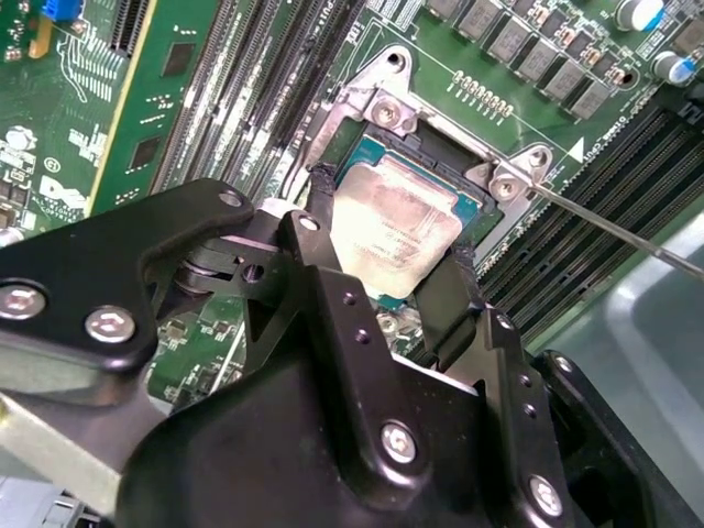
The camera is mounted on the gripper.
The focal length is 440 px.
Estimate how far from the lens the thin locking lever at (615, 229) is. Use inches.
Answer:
I'd say 4.3 in.
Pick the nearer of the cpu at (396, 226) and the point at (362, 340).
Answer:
That would be the point at (362, 340).
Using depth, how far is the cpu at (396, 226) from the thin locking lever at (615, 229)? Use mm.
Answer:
approx 62 mm
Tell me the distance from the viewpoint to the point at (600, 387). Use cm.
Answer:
Approximately 15.8 cm.
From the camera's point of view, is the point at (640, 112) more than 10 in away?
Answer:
No.
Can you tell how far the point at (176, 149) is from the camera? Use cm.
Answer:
Roughly 13.9 cm from the viewpoint.
